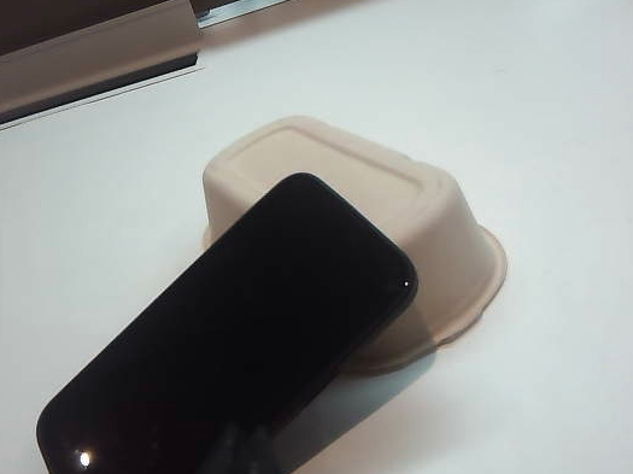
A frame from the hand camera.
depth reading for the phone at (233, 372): 8.3 inches
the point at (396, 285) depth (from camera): 8.0 inches
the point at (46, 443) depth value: 8.9 inches
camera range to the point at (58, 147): 21.8 inches
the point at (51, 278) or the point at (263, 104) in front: the point at (51, 278)
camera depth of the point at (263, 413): 7.9 inches
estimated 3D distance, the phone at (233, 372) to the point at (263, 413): 0.8 inches
